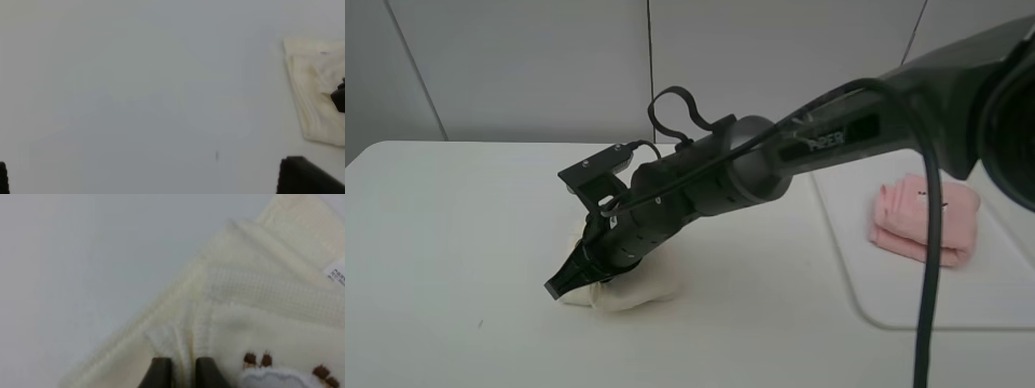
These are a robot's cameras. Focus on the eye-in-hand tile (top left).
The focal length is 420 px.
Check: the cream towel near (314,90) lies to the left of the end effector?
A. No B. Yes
A
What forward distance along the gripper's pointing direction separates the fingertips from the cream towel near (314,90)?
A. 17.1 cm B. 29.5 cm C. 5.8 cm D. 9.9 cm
B
